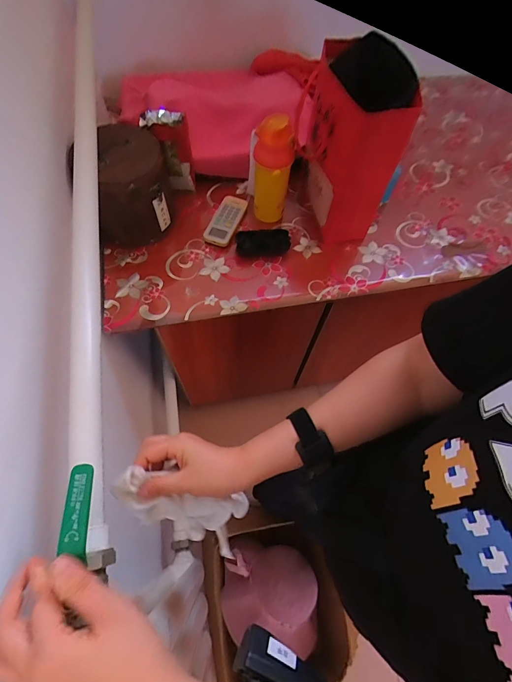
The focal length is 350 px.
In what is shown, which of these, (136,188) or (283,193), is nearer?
(136,188)

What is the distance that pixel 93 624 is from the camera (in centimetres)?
23.2

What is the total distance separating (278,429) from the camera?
1.251 feet

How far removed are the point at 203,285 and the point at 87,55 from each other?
43.6 cm

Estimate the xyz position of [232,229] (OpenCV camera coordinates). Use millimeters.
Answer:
(-50, -233, 724)

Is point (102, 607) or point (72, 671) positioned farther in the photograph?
point (102, 607)

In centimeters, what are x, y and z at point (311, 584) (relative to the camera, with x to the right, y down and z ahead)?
(14.8, 64.4, 91.9)

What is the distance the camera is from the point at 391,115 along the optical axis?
50.5 cm

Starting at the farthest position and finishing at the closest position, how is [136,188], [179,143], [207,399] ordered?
[207,399], [179,143], [136,188]

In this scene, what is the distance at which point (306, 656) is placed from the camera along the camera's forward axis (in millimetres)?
959

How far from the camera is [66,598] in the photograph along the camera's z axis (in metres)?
0.234

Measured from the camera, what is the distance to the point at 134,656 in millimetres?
227

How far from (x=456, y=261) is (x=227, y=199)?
0.504 m

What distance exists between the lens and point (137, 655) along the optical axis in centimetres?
22.8

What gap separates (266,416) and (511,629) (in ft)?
4.037

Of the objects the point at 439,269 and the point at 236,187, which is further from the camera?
the point at 236,187

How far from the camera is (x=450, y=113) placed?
947 mm

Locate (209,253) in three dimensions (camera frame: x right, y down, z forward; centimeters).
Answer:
(-9.7, -18.3, 72.9)

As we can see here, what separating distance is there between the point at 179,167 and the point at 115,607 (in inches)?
29.33

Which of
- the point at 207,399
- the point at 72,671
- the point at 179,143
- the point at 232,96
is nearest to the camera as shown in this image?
the point at 72,671

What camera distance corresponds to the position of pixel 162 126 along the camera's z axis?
0.671 metres

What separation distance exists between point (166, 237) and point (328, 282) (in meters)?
0.356

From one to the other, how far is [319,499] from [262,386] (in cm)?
90.5
